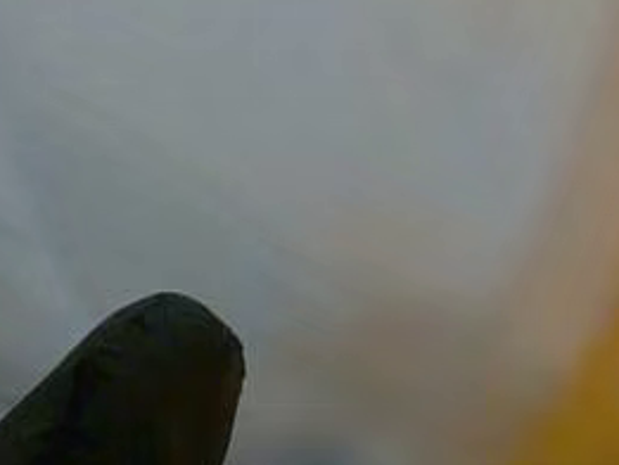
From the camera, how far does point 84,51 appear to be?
0.521 feet

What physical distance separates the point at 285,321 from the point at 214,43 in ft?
0.147

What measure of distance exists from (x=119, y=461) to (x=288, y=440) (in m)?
0.091

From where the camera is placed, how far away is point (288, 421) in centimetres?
16.3

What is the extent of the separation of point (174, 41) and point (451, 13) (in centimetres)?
4.3

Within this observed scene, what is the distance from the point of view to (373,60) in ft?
0.493

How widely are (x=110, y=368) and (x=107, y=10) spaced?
3.43 inches

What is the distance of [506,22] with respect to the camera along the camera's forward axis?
148 millimetres

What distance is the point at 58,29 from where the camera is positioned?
0.160 metres

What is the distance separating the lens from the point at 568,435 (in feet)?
0.497

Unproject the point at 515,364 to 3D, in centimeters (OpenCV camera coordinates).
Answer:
(3.2, 2.1, 14.8)

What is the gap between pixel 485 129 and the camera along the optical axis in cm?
14.7

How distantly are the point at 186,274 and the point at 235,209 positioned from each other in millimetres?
14

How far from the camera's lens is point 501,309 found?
14.7cm

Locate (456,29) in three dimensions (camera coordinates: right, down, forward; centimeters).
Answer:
(2.3, -3.1, 14.9)

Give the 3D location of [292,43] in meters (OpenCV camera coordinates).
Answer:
(-0.002, -0.029, 0.153)

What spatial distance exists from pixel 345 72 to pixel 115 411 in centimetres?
8.3

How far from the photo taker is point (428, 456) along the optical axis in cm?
15.8
